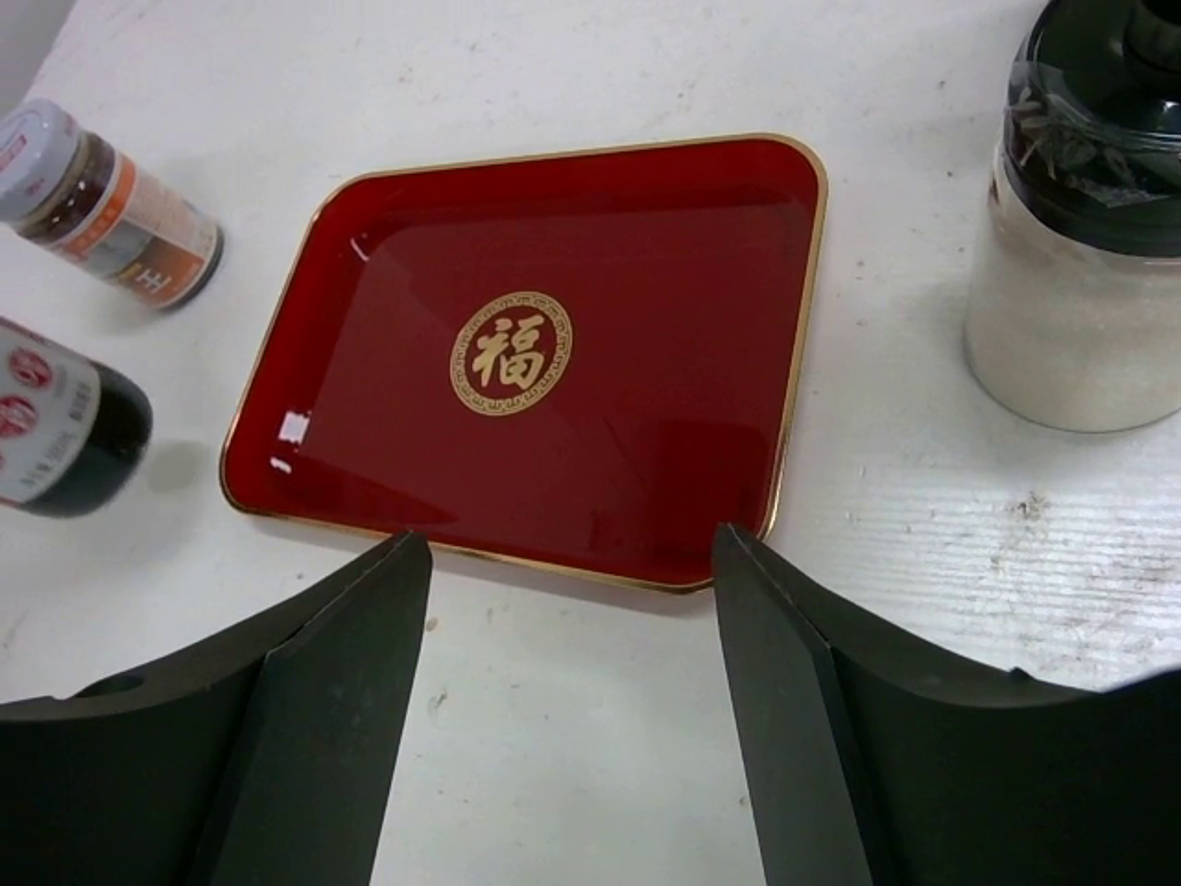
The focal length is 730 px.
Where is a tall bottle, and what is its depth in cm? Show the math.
Location: (76, 419)
Endpoints: (75, 353), (75, 515)
Apparent size = 515 - 353 = 162 px
True size: about 6.8 cm
Depth = focal length * true size / apparent size = 730 * 6.8 / 162 = 30.6 cm
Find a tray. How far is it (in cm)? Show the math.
Location: (530, 360)
Endpoints: (486, 556), (555, 156)
Apparent size = sqrt((555 - 486)^2 + (556 - 156)^2) = 406 px
True size: about 16.4 cm
Depth = focal length * true size / apparent size = 730 * 16.4 / 406 = 29.5 cm
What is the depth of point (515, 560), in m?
0.247
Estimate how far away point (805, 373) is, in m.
0.244
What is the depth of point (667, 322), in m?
0.269
